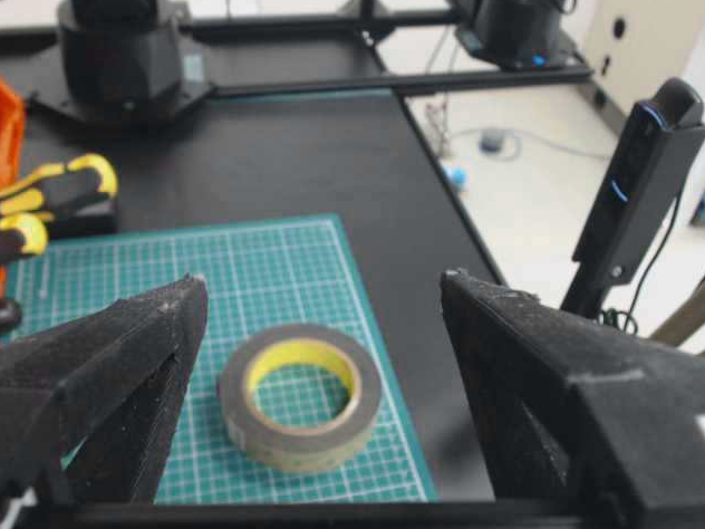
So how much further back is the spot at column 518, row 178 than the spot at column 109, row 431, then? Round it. I'd say 191 centimeters.
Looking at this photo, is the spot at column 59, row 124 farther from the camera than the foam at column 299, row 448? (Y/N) Y.
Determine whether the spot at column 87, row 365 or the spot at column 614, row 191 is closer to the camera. The spot at column 87, row 365 is the nearer one.
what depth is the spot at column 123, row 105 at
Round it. That's 76 centimeters.
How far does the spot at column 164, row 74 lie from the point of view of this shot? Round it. 78 centimeters or so.
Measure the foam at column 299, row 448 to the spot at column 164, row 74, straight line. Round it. It comes to 48 centimeters.
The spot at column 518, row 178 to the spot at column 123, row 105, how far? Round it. Around 147 centimeters, point to point.
